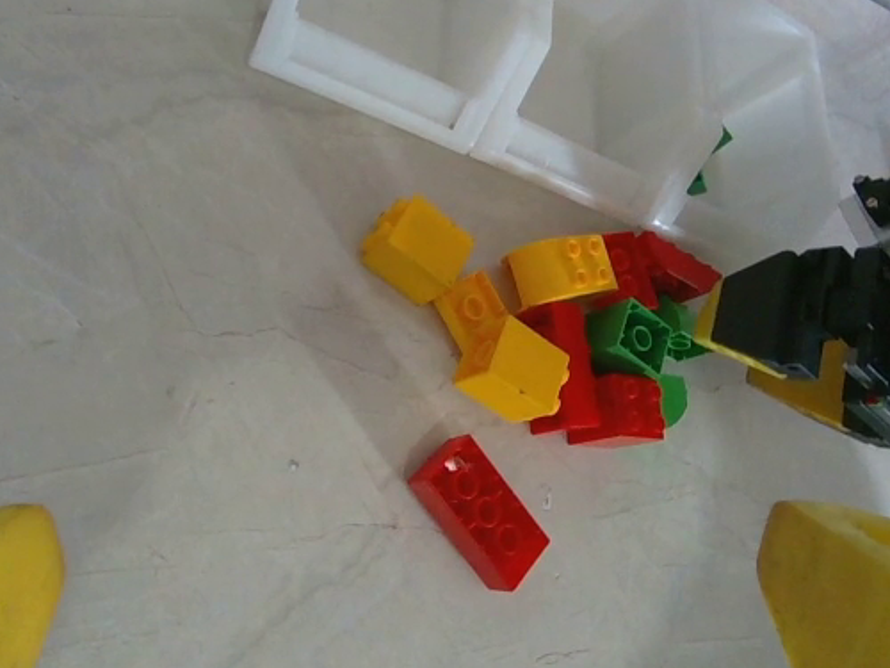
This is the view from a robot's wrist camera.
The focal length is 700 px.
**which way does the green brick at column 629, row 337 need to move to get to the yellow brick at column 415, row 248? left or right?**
Left.

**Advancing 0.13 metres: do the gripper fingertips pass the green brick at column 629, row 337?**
No.

